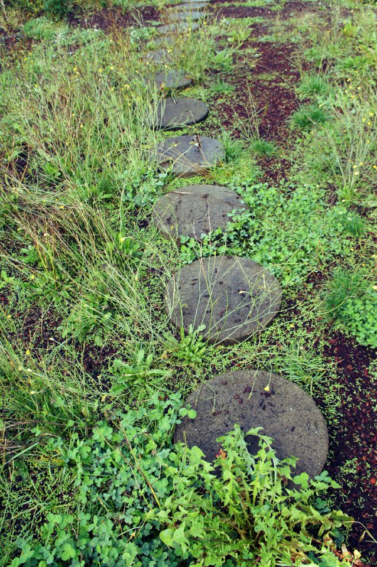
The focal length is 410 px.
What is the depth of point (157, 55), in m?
4.90
